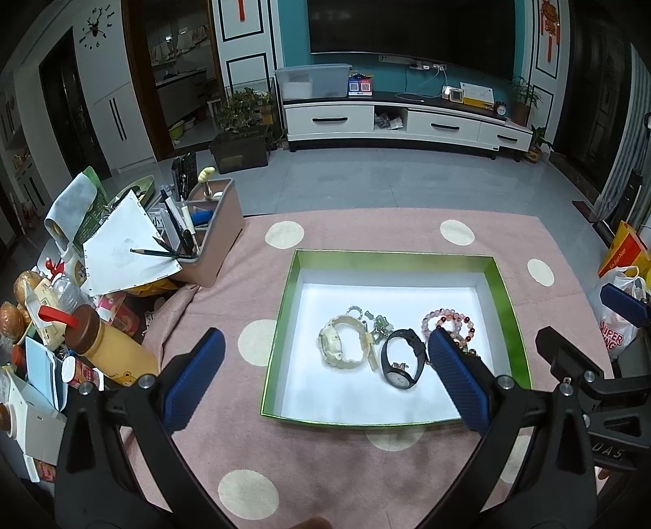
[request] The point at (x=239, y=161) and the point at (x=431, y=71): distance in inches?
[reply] 63.4 inches
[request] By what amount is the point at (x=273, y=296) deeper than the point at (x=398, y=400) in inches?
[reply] 4.4 inches
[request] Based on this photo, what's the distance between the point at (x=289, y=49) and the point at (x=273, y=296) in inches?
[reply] 74.0 inches
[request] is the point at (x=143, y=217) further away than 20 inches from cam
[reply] no
